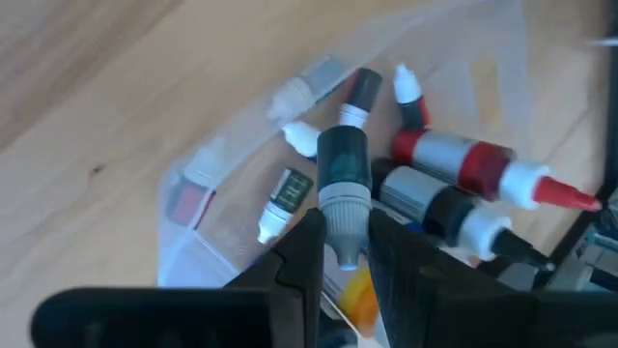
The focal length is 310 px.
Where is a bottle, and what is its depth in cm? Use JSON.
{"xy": [477, 164], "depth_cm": 18.6}
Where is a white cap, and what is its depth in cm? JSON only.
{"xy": [524, 172], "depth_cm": 16.8}
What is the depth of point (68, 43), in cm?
12.6
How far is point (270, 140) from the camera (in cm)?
18.9
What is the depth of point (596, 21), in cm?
35.2
